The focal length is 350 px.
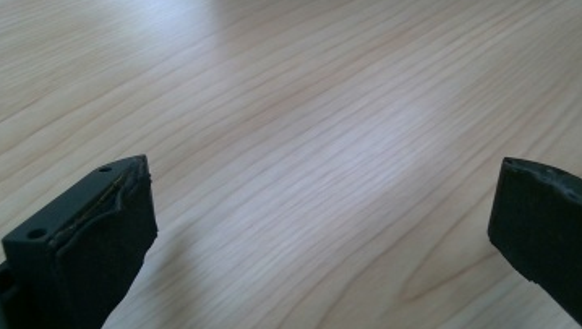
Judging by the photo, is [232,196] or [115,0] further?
[115,0]

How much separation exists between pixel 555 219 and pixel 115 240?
0.09 metres

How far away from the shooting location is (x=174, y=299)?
3.92 inches

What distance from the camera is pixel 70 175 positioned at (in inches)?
4.61

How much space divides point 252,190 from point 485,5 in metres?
0.14

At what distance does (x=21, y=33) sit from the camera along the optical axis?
0.15 meters

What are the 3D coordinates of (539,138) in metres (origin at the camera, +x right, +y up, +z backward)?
(0.091, 0.010, -0.129)

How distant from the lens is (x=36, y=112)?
129 mm

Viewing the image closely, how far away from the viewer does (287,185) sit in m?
0.12

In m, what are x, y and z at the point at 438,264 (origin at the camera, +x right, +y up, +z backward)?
(0.044, -0.030, -0.106)

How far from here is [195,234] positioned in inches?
4.29

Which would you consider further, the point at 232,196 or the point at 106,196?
the point at 232,196

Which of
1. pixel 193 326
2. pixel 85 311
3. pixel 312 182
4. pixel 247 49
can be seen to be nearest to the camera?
pixel 85 311

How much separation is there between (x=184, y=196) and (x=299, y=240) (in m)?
0.04

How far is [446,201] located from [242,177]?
2.68 inches

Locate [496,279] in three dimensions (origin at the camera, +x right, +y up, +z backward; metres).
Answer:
(0.061, -0.034, -0.105)

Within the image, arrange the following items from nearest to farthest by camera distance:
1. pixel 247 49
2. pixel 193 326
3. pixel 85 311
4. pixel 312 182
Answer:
pixel 85 311 < pixel 193 326 < pixel 312 182 < pixel 247 49

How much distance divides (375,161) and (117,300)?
88 mm

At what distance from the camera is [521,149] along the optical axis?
12.7cm

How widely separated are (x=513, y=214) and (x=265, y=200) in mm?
68

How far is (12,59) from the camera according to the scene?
0.464ft

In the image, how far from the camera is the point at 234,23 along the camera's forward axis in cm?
15.5

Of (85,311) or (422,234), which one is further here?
(422,234)
